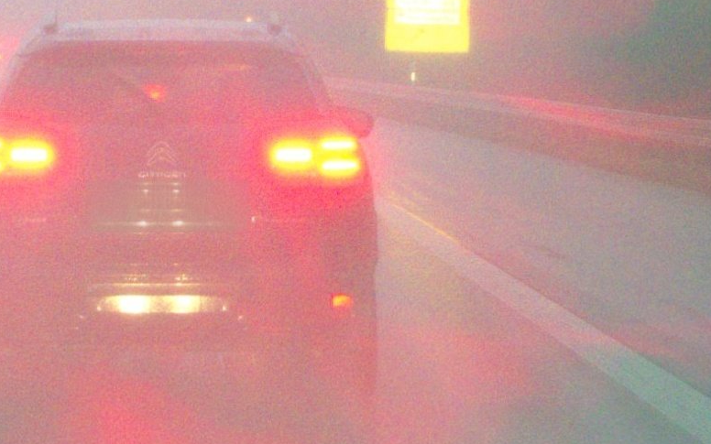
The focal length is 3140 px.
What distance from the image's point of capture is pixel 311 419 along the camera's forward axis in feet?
39.2

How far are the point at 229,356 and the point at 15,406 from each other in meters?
0.83

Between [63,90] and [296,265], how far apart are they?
1097 mm

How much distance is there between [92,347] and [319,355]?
861 millimetres

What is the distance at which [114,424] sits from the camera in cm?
1179

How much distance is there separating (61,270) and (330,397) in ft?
3.66

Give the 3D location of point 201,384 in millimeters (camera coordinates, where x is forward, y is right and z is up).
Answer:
(11894, -586, -611)

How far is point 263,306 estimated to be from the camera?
38.9 ft

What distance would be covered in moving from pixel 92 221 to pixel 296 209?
2.51 ft

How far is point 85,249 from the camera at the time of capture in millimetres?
11753

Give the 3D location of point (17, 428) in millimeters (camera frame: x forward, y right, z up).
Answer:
(11775, -1266, -772)

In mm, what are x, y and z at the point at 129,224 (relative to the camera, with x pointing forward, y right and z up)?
(11772, -848, -12)

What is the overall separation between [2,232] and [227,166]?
2.92 ft

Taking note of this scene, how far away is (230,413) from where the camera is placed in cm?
1179

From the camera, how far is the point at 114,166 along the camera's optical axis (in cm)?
1176

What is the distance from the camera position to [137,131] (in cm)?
1177

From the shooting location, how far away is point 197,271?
1181cm

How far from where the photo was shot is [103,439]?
11.8 metres
